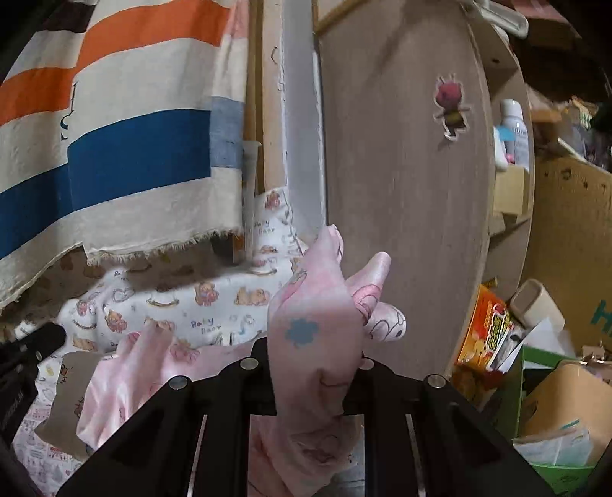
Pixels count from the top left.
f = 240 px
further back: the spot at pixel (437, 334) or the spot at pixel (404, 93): the spot at pixel (437, 334)
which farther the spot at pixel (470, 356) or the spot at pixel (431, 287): the spot at pixel (470, 356)
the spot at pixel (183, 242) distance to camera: 0.18 metres
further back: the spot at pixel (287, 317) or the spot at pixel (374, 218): the spot at pixel (374, 218)
